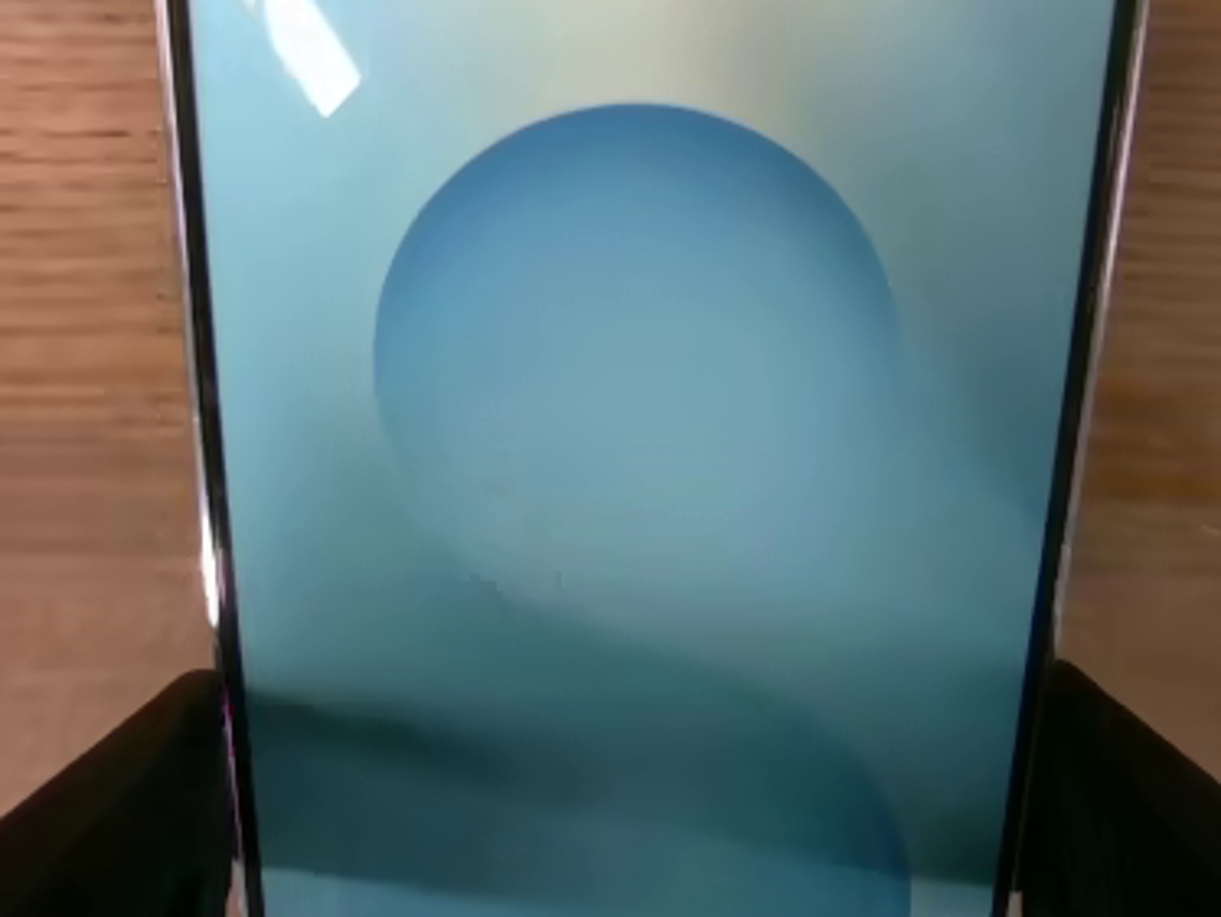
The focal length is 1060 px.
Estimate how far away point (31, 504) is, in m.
0.133
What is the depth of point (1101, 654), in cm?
14.5
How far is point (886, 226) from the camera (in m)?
0.081
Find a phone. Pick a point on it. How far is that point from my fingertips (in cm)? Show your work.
Where the fingertips would meet: at (619, 729), depth ≈ 9.5 cm
Phone: at (651, 40), depth ≈ 7.8 cm
Forward = object depth - fingertip depth = 7.8 - 9.5 = -1.7 cm
Right of the fingertips ≈ 0.3 cm
Down from the fingertips ≈ -5.7 cm
Straight-line distance = sqrt(forward^2 + right^2 + down^2) = sqrt((-1.7)^2 + 0.3^2 + (-5.7)^2) = 6.0 cm
